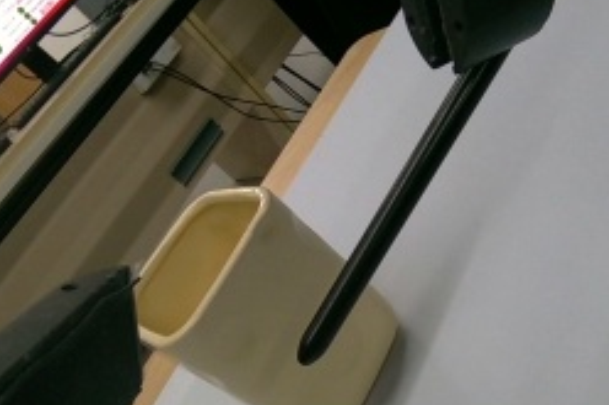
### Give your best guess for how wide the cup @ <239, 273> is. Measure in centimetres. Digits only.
7.8

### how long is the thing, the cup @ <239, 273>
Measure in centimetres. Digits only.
12.7

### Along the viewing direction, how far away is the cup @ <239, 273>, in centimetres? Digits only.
21.5

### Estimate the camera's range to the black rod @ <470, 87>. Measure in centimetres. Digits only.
12.4

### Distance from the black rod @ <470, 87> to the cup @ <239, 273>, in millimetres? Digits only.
123

